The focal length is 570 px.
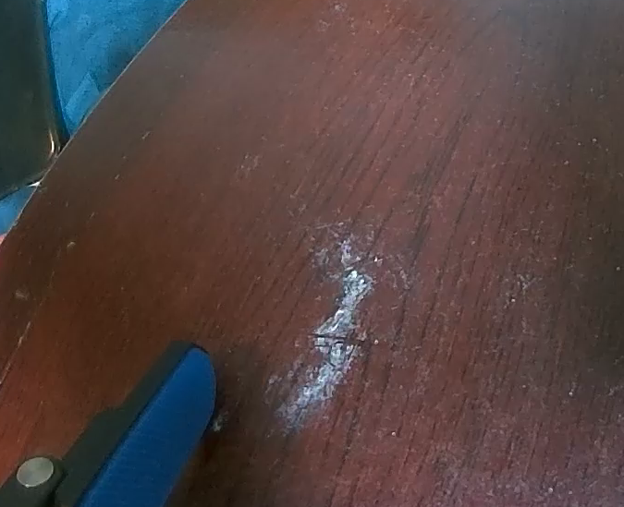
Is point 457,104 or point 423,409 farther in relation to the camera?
point 457,104

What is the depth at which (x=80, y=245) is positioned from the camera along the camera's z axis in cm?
10.3

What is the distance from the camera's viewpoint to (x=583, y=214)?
0.274 feet

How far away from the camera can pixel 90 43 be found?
0.17 metres

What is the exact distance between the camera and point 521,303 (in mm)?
79

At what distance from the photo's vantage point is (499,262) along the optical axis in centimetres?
8.3

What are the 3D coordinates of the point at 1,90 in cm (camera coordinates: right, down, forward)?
(-10.6, -4.8, 16.4)

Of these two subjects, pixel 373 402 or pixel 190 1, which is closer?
pixel 373 402

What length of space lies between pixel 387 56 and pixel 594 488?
0.09 m

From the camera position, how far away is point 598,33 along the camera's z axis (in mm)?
103

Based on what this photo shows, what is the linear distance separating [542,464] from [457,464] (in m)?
0.01

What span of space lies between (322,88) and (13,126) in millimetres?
113

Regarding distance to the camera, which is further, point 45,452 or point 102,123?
point 102,123

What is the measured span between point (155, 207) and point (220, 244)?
1.7 cm

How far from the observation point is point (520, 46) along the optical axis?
10.5 centimetres

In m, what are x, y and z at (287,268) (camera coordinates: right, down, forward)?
(-0.004, 0.002, 0.091)

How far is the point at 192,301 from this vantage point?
92mm

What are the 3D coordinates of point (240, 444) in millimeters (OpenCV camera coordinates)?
(-11, 27, 79)

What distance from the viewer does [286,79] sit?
0.11 meters

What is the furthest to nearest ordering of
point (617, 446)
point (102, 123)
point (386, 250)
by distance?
point (102, 123)
point (386, 250)
point (617, 446)

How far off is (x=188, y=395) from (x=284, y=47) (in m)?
0.08

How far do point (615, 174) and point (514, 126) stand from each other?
0.066ft

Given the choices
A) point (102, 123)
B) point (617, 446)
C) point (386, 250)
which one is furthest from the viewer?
point (102, 123)
